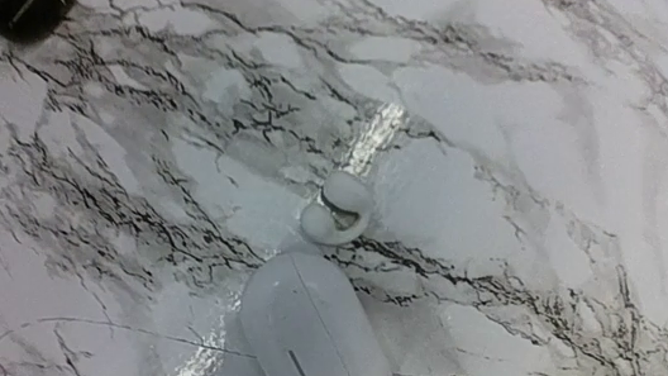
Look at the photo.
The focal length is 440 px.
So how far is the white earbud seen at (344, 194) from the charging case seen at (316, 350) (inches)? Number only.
2.1
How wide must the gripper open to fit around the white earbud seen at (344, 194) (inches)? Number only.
1.0
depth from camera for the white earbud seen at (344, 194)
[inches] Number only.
6.0
